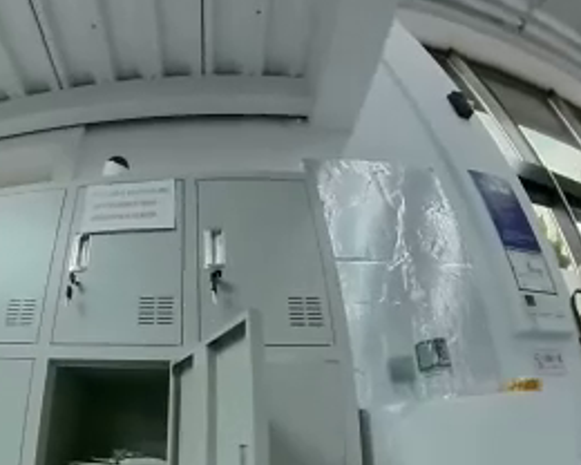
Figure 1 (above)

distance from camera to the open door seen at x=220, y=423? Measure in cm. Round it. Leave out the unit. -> 38
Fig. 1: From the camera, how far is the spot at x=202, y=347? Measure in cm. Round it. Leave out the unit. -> 46
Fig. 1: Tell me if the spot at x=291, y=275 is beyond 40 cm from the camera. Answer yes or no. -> yes
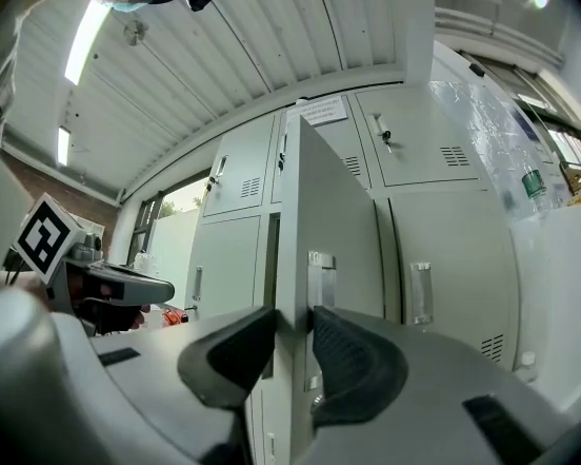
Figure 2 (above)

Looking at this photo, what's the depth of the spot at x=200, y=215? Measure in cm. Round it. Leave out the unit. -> 54
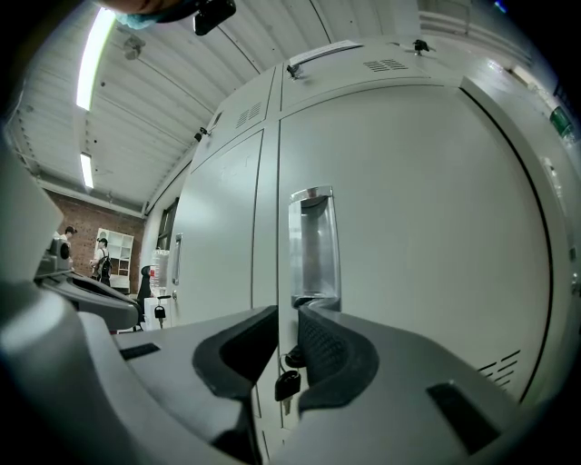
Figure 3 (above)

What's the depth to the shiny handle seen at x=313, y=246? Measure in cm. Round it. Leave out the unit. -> 11
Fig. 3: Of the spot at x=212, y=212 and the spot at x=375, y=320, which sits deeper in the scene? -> spot at x=212, y=212
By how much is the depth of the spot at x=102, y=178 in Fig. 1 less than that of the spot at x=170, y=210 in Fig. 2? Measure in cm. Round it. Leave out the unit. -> 135
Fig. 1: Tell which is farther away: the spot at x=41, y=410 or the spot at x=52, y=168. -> spot at x=52, y=168
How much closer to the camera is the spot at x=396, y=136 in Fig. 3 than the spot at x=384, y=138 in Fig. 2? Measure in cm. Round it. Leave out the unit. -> 23
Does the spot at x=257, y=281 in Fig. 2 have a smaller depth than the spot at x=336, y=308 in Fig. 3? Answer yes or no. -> no
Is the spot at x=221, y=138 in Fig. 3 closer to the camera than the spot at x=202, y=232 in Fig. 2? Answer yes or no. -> yes
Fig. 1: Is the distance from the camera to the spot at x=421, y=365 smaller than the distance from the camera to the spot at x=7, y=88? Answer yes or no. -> yes
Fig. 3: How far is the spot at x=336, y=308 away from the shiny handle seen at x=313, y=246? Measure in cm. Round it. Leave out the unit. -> 5
